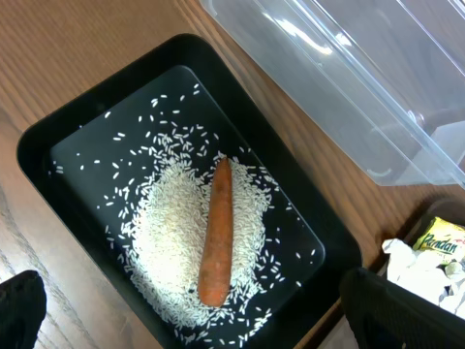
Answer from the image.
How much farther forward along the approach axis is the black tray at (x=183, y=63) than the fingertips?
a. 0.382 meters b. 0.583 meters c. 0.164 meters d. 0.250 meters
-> d.
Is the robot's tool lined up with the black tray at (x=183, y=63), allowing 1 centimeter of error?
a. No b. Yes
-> a.
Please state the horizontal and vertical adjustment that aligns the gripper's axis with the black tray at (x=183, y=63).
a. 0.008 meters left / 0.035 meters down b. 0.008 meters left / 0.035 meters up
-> b.
